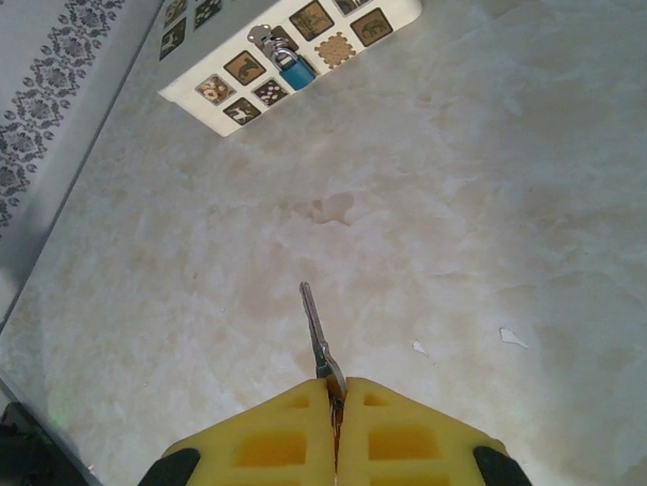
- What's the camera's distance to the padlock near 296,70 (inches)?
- That's 14.9 inches.
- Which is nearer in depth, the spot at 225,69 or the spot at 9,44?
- The spot at 225,69 is the nearer one.
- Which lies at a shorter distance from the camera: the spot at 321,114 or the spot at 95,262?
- That's the spot at 321,114.
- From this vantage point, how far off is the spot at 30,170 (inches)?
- 26.4 inches.
